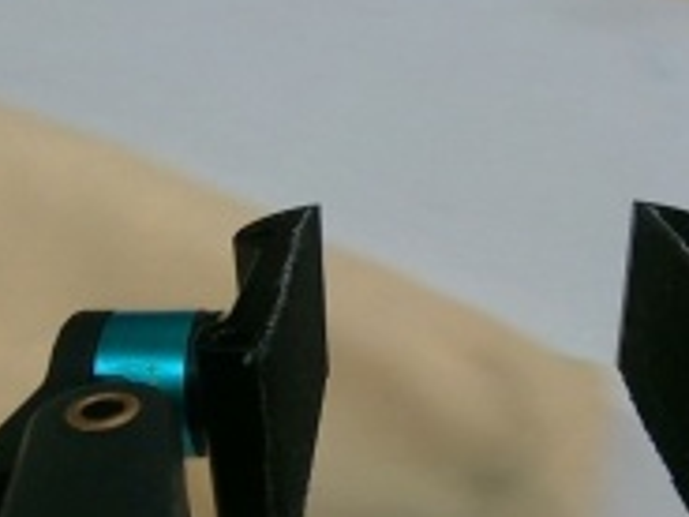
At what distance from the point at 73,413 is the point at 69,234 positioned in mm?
144

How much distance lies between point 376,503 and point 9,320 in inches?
3.88

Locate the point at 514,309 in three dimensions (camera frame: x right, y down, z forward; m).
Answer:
(0.041, 0.012, 0.191)

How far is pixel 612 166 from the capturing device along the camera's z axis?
0.717 ft

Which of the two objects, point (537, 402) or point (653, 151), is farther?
point (653, 151)

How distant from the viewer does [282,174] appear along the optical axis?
22.6 cm

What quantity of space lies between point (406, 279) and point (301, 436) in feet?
0.34

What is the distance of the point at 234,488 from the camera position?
8.5 centimetres

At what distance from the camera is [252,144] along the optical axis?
23.4 centimetres

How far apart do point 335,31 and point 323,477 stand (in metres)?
0.16

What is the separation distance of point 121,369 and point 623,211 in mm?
158

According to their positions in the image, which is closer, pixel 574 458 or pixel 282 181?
pixel 574 458

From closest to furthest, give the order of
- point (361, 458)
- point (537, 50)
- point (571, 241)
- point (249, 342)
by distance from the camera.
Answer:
point (249, 342), point (361, 458), point (571, 241), point (537, 50)

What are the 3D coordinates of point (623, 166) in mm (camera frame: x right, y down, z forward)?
(76, -25, 218)

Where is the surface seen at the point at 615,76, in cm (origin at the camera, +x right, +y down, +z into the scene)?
(8.1, -5.4, 24.0)

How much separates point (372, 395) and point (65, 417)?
9.6 cm

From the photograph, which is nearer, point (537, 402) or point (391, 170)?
point (537, 402)

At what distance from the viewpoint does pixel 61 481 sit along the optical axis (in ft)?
0.22

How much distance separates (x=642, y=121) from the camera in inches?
8.97

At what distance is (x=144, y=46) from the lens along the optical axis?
10.63 inches

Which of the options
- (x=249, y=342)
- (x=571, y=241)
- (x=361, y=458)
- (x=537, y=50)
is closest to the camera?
(x=249, y=342)

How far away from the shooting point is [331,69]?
9.94 inches

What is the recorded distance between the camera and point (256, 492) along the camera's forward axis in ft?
0.28
